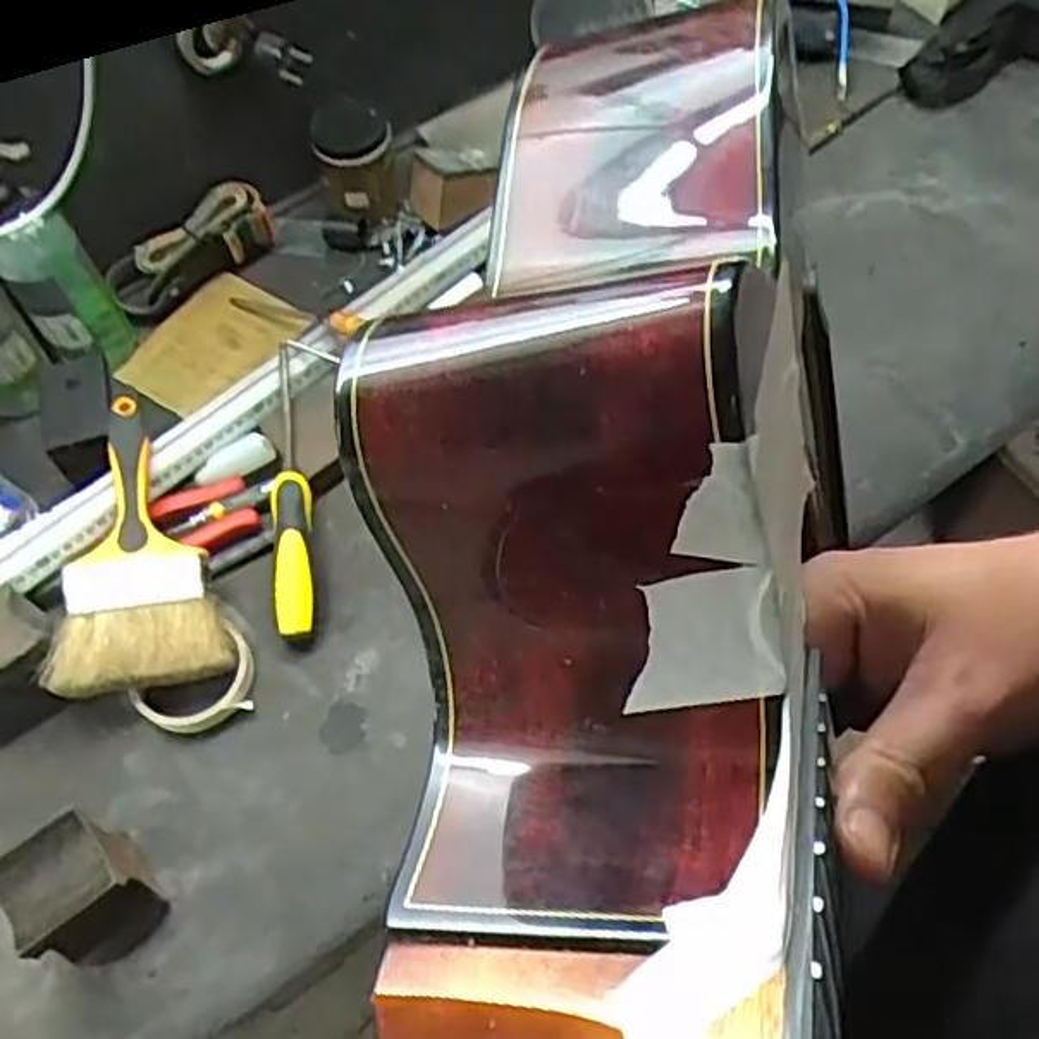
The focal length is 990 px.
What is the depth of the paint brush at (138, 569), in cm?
72.2
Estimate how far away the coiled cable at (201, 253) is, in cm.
88.9
